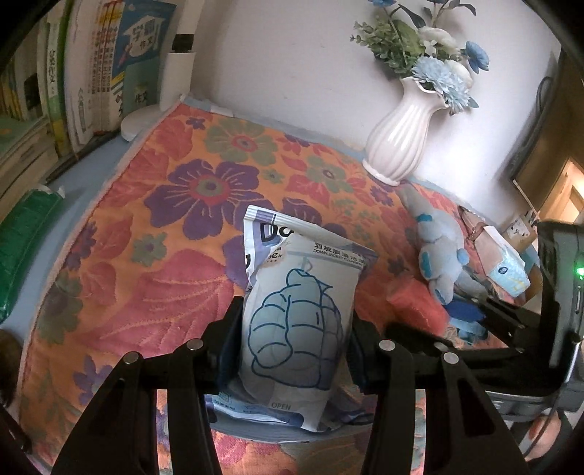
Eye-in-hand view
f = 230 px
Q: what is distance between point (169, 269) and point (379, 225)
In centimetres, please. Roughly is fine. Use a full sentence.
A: Measured point to point, point (169, 269) and point (379, 225) are 22 cm apart.
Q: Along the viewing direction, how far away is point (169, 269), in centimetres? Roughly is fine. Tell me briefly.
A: Along the camera's viewing axis, point (169, 269) is 13 cm out.
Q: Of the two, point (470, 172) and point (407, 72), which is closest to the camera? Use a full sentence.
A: When point (470, 172) and point (407, 72) are compared by distance to the camera, the closer is point (407, 72).
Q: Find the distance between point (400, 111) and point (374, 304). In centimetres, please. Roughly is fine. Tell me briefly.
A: The 3D distance between point (400, 111) and point (374, 304) comes to 28 cm.
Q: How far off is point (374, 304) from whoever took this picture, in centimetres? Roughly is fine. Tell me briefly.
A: Point (374, 304) is at a depth of 17 cm.
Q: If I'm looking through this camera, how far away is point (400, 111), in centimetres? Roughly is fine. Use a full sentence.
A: The distance from the camera to point (400, 111) comes out to 26 cm.
